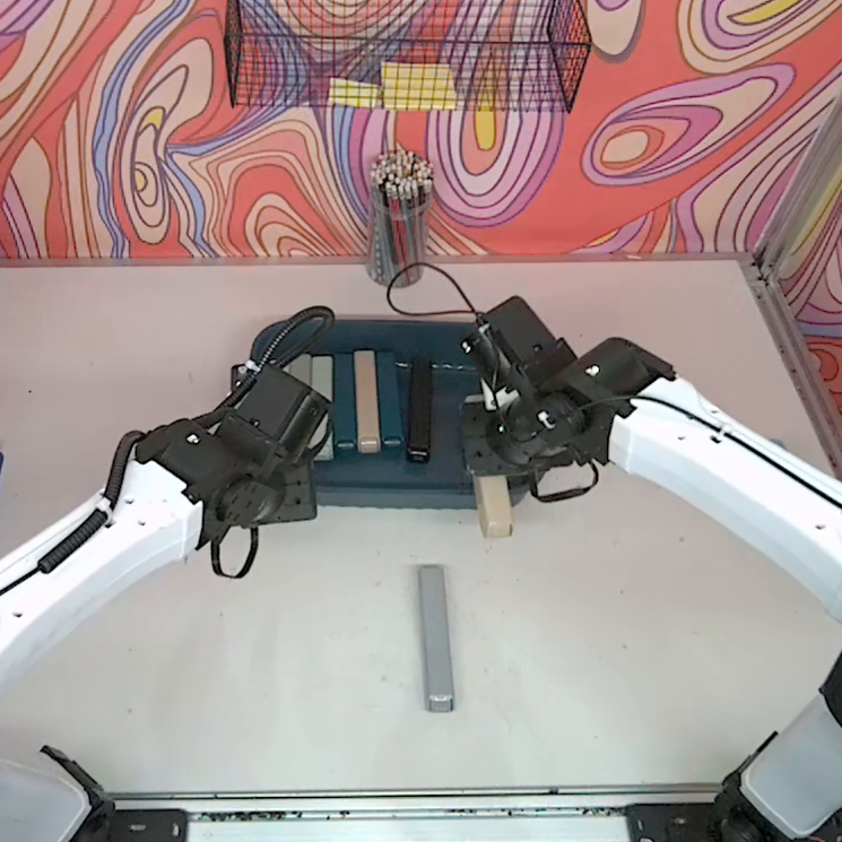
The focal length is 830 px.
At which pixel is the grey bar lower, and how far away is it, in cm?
(437, 657), 84.3 cm
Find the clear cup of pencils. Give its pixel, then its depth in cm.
(400, 214), 109.3 cm
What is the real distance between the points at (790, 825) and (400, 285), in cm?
76.2
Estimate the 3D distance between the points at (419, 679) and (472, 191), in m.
0.663
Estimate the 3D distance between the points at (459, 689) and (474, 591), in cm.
10.5
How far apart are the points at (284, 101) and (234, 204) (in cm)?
17.9
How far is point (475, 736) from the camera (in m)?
0.825
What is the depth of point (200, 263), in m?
1.260
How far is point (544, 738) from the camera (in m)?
0.819
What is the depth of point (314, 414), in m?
0.664
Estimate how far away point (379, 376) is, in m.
1.046
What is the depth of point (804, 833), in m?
0.615
